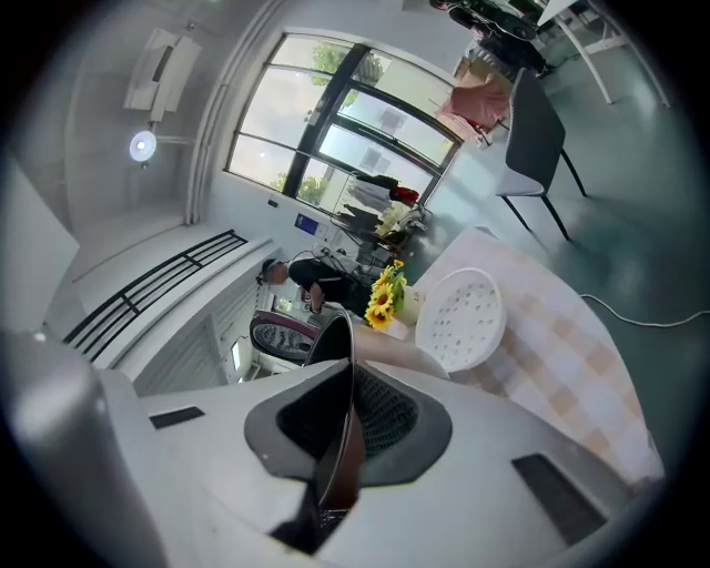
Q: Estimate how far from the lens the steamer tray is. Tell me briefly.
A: The camera is 1.0 ft from the steamer tray.
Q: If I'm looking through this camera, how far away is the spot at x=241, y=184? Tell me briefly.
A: That's 9.4 ft.
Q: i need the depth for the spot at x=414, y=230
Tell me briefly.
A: It's about 9.1 ft away.
